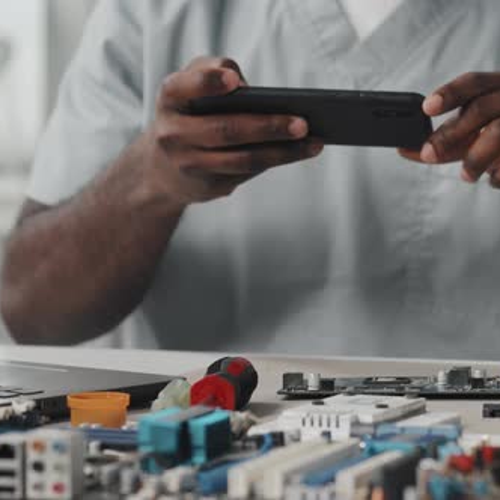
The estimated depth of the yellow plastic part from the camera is 1.17 metres.
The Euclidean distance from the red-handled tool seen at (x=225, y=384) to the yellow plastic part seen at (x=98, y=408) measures 0.08 metres.
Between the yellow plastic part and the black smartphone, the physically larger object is the black smartphone.
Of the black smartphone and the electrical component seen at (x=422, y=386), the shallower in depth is the electrical component.
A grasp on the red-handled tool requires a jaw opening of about 0.03 metres.
